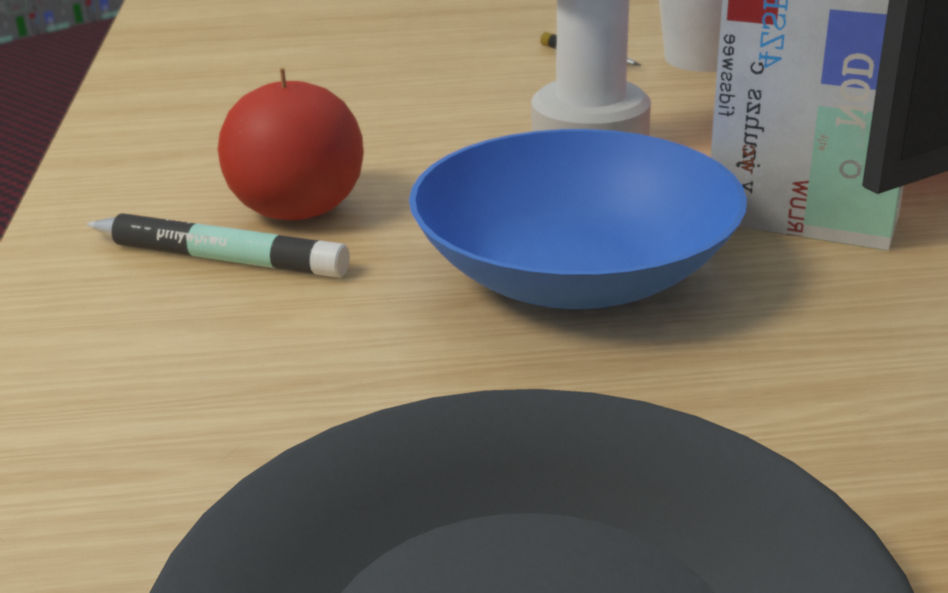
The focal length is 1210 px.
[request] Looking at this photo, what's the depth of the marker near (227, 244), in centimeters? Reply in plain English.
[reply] The depth of the marker near (227, 244) is 60.0 cm.
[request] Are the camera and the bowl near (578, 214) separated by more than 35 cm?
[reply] yes
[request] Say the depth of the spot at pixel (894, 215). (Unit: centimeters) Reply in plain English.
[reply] The depth of the spot at pixel (894, 215) is 59.0 cm.
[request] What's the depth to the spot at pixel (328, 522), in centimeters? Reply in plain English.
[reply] From where the picture was taken, the spot at pixel (328, 522) is about 41.9 cm away.
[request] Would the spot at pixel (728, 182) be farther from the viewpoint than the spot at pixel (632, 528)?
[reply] yes
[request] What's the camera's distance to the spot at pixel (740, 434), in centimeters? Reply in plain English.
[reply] The camera sees the spot at pixel (740, 434) at a depth of 43.6 cm.
